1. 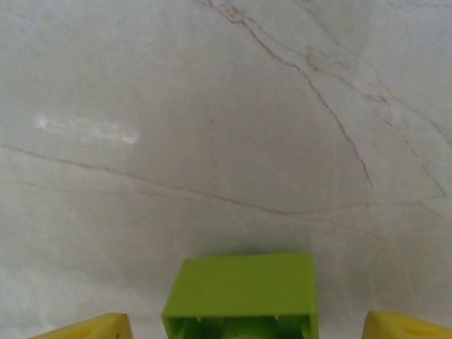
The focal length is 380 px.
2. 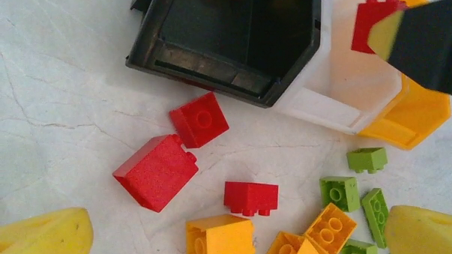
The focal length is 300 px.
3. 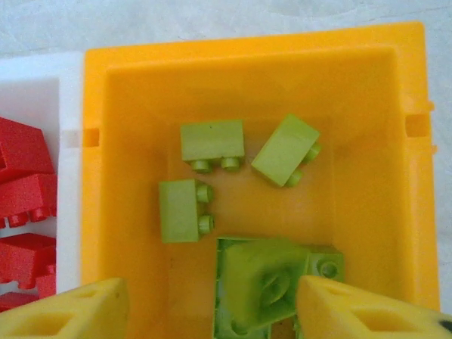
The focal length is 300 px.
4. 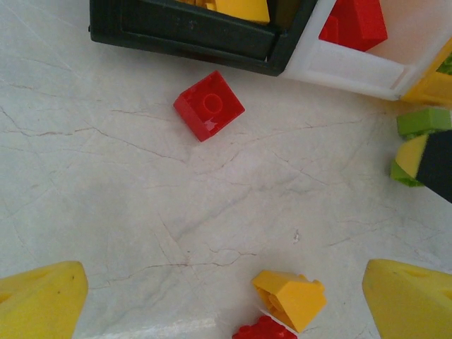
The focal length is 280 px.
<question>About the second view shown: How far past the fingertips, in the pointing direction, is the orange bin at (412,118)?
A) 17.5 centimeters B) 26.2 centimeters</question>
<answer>B</answer>
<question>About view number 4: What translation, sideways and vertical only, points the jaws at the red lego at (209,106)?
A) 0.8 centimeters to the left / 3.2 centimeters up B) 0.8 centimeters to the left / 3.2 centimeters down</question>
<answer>A</answer>
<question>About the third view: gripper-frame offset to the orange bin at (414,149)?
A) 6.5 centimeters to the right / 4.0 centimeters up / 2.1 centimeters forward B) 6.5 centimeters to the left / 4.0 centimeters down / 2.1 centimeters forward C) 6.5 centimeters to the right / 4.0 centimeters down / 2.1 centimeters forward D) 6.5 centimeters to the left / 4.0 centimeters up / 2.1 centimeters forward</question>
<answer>A</answer>
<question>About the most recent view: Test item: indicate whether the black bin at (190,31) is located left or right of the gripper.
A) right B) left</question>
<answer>B</answer>
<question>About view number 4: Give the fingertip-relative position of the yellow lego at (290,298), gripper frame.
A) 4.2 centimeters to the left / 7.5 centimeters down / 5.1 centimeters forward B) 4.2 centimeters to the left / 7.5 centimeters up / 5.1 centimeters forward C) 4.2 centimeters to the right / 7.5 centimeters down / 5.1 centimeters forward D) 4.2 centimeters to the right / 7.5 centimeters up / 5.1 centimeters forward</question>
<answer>C</answer>
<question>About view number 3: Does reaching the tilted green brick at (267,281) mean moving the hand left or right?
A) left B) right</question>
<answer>B</answer>
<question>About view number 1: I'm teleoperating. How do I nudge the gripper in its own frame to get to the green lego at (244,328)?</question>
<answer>0.0 centimeters to the left / 1.0 centimeters up / 0.8 centimeters back</answer>
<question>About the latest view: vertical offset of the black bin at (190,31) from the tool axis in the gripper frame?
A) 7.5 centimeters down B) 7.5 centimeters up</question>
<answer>B</answer>
